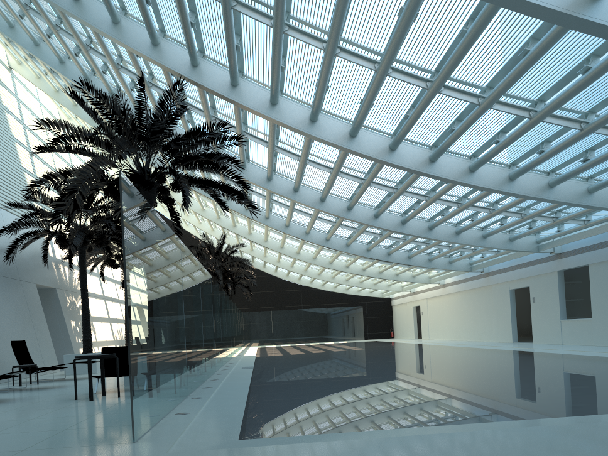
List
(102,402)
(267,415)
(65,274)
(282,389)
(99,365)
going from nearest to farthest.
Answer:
(267,415), (102,402), (282,389), (99,365), (65,274)

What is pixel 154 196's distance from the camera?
12857mm

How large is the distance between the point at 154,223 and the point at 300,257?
23823 mm

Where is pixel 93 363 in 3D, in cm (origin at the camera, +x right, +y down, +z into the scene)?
(-667, 427, 1691)

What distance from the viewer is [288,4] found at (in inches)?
389

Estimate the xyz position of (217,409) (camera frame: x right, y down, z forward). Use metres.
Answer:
(-1.19, 2.47, 7.22)

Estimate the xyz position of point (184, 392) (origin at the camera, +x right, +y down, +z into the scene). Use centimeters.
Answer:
(-192, 262, 851)

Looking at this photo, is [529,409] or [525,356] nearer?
[529,409]

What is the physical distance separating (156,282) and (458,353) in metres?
13.6

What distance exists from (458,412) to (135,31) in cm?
1087

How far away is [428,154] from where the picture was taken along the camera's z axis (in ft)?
42.6

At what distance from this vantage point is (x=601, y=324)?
55.1 feet

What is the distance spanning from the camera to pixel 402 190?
1545cm

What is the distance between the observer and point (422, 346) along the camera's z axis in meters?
25.2

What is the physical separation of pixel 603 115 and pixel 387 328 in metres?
34.9

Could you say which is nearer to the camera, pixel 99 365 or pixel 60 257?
pixel 99 365

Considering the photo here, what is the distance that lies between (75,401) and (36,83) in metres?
20.0

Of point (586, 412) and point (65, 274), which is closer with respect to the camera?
point (586, 412)

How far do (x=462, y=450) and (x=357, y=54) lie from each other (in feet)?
25.0

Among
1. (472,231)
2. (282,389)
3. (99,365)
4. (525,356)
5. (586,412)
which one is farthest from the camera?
(472,231)

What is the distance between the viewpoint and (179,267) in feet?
29.7

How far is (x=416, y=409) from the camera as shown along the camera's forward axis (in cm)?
640

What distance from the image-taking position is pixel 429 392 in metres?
7.95
